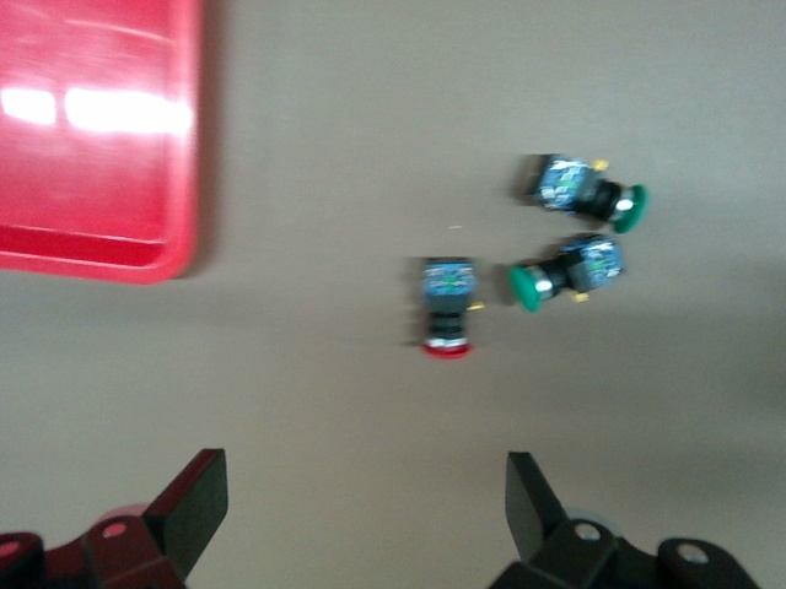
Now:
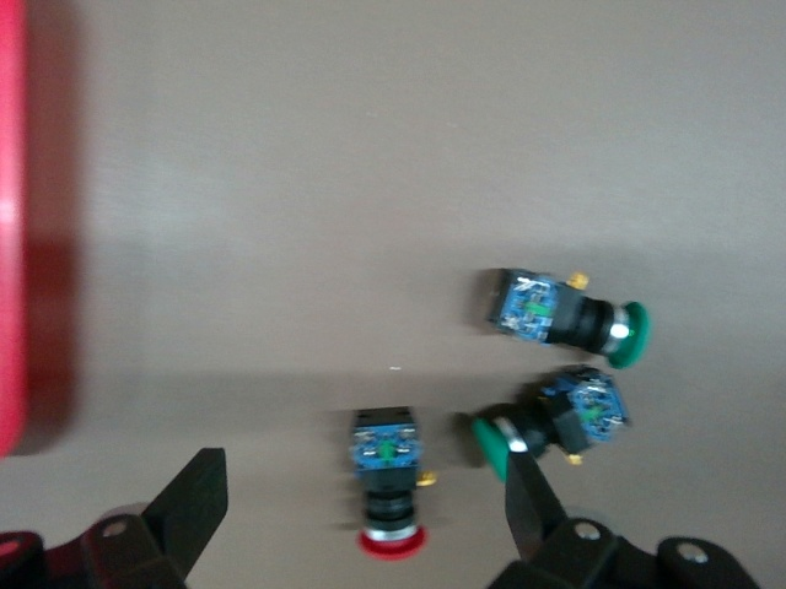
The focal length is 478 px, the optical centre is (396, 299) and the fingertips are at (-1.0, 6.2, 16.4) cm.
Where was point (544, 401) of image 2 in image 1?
[563, 255]
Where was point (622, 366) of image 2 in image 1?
[623, 231]
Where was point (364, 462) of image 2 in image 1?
[431, 291]
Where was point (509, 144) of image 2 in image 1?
[556, 55]
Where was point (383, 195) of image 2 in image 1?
[459, 92]
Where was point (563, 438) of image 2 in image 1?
[574, 282]
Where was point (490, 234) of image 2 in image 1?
[536, 127]
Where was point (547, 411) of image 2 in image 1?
[564, 262]
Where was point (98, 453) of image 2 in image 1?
[236, 280]
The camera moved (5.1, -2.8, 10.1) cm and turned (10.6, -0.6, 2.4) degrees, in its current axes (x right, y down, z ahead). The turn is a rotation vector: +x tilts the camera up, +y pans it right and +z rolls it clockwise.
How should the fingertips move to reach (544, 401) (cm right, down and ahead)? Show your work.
In image 1: (563, 255)
Lens distortion: small
With the camera's turn undone = (563, 255) rotated by (-10.6, 0.6, -2.4) degrees = (568, 337)
Shift in y = 337 − 401 = -64 px
Pixels from centre = 337 − 299 = 38 px
Depth = (focal length × move down − pixels from centre × move ahead) / shift = (478 × (-2.8) − 38 × 10.1) / (-64) = (-1338.4 − 383.8) / (-64) = -1722.2 / (-64) = 26.9 cm
Right of the camera = (x − centre x) × depth / focal length = (544 − 396) × 26.9 / 478 = 8.3 cm
Down from the camera = (y − centre y) × depth / focal length = (401 − 299) × 26.9 / 478 = 5.7 cm
From the fingertips = (right, down, depth) − fingertips = (8.3, 5.7, 26.9) − (-1.0, 6.2, 16.4) = (9.3, -0.5, 10.5) cm
Would closing now pinch that exact spot? no
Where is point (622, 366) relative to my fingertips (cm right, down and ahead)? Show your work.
In image 1: (623, 231)
Lens distortion: small
With the camera's turn undone = (623, 231) rotated by (-10.6, 0.6, -2.4) degrees = (625, 310)
Shift in y = 310 − 366 = -56 px
Pixels from centre = 310 − 299 = 11 px
Depth = (focal length × move down − pixels from centre × move ahead) / shift = (478 × (-2.8) − 11 × 10.1) / (-56) = (-1338.4 − 111.1) / (-56) = -1449.5 / (-56) = 25.9 cm
Right of the camera = (x − centre x) × depth / focal length = (622 − 396) × 25.9 / 478 = 12.2 cm
Down from the camera = (y − centre y) × depth / focal length = (366 − 299) × 25.9 / 478 = 3.6 cm
From the fingertips = (right, down, depth) − fingertips = (12.2, 3.6, 25.9) − (-1.0, 6.2, 16.4) = (13.2, -2.6, 9.5) cm
Would closing now pinch that exact spot? no
